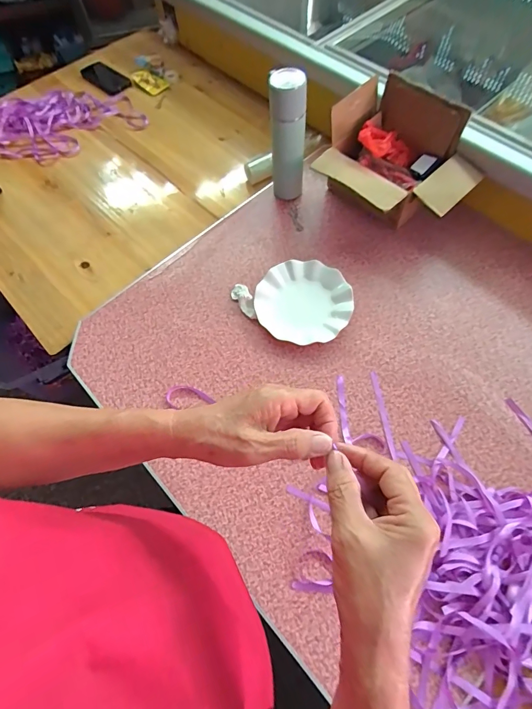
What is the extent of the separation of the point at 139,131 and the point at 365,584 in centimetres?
116.7

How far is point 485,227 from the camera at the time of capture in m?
0.78

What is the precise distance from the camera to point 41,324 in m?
0.78

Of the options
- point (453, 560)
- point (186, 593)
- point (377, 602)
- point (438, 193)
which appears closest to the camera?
point (377, 602)

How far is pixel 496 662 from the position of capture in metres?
0.49

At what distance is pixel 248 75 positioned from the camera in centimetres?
104.6

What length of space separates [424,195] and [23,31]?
89.55 inches

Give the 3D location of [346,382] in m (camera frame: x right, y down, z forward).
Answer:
(0.142, 0.051, 0.669)

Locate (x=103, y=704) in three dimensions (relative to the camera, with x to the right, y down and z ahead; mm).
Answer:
(-74, 158, 171)

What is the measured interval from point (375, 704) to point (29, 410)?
32.9 cm

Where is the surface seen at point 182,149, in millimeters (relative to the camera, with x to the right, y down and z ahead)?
(-226, -554, 1018)

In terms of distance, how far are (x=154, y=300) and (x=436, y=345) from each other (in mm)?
549

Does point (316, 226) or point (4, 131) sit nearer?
point (316, 226)

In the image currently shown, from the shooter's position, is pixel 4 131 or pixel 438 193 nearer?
pixel 438 193

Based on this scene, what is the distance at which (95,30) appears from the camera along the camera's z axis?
1.92 metres

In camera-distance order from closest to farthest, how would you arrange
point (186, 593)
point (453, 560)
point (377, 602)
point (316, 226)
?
point (377, 602)
point (186, 593)
point (453, 560)
point (316, 226)

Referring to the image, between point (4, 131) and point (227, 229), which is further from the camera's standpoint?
point (4, 131)

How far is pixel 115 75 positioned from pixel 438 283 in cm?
110.7

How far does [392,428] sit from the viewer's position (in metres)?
0.63

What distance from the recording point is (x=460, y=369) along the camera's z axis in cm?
66.7

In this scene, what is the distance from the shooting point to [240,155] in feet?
3.28

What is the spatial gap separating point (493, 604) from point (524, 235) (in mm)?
668

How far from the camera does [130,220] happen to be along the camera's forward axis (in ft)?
2.92
